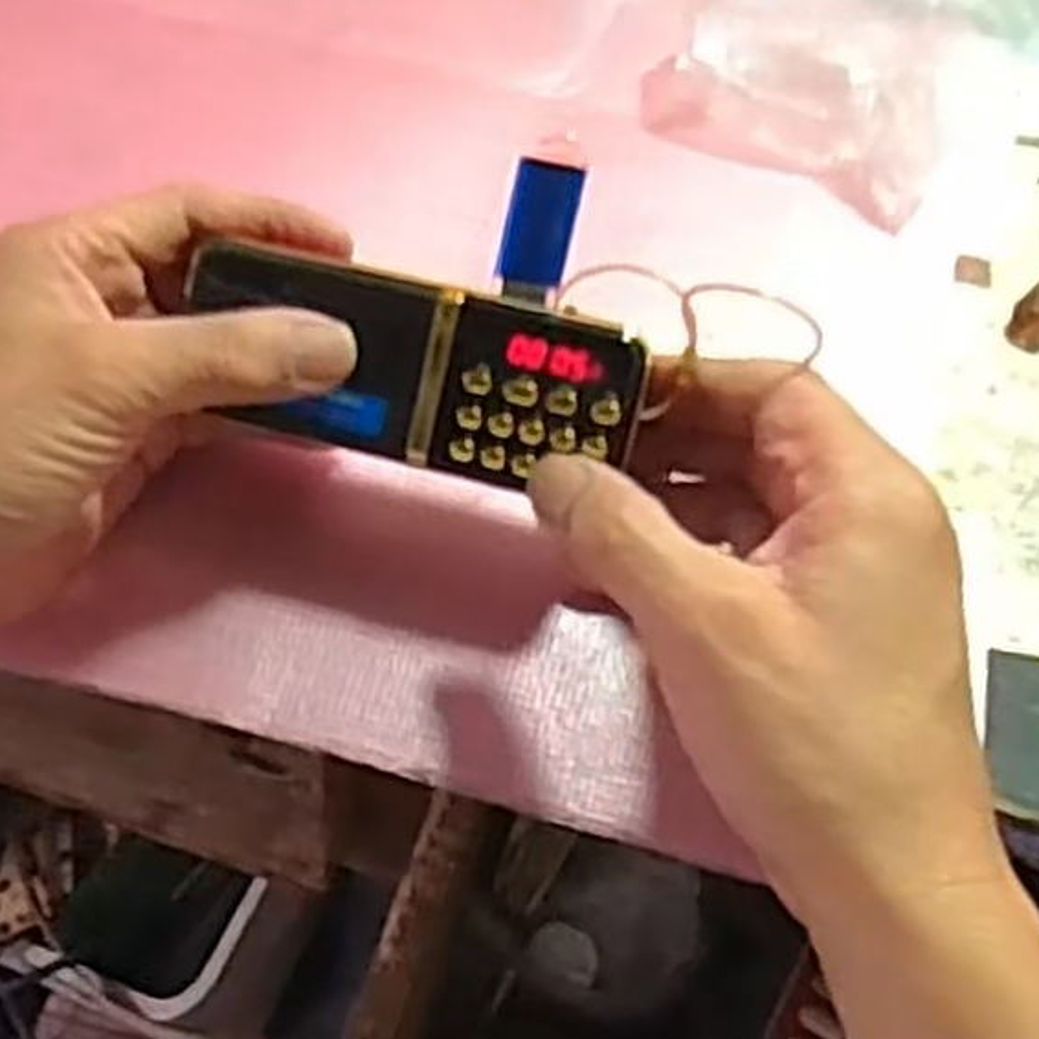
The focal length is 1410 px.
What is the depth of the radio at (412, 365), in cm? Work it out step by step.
Edge pixels: (179, 309), (639, 417)
True size ≈ 12.0 cm
Apparent size = √((639 - 179)² + (417 - 309)²) = 473 px
Depth = focal length × true size / apparent size = 1410 × 12.0 / 473 = 35.8 cm
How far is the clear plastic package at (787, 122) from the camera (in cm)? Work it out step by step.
Edge pixels: (643, 75), (924, 195)
True size ≈ 11.2 cm
Apparent size = √((924 - 643)² + (195 - 75)²) = 306 px
Depth = focal length × true size / apparent size = 1410 × 11.2 / 306 = 51.6 cm
